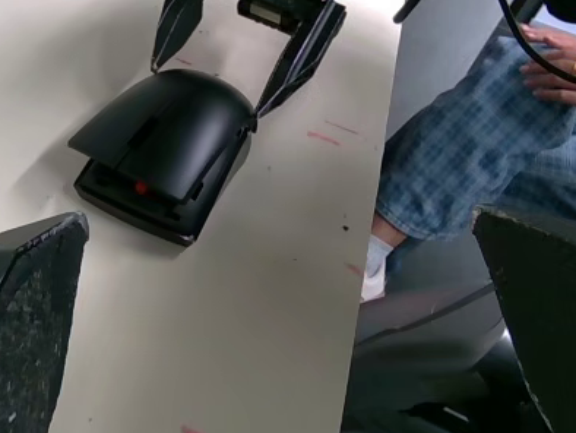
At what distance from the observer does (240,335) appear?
22.1 centimetres

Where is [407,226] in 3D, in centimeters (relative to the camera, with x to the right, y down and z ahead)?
(19.4, 1.6, 97.2)

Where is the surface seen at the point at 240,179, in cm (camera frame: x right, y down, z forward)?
(-2.4, -1.8, 28.6)

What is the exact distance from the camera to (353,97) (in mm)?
384

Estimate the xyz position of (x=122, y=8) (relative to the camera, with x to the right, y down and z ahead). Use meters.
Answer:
(-0.111, -0.139, 0.367)

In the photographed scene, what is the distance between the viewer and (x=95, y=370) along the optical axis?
190mm

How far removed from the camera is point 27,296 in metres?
0.07

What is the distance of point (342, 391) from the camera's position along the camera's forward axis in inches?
8.67

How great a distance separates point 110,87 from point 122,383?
174mm

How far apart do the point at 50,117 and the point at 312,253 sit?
14.3cm

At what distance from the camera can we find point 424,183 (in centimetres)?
93.8

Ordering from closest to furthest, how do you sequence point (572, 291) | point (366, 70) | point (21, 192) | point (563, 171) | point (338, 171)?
point (572, 291)
point (21, 192)
point (338, 171)
point (366, 70)
point (563, 171)

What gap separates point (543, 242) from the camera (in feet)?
0.29

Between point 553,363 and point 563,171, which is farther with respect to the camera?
point 563,171

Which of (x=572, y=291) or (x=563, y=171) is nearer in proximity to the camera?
(x=572, y=291)

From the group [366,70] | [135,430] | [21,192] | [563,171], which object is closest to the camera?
[135,430]

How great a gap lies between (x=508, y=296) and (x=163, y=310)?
14.6 centimetres

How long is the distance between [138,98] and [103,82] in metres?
0.05

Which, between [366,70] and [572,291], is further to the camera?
[366,70]

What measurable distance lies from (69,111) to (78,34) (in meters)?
0.08

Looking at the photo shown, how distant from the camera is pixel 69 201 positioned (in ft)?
0.78

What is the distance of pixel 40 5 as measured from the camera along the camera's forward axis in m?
0.34
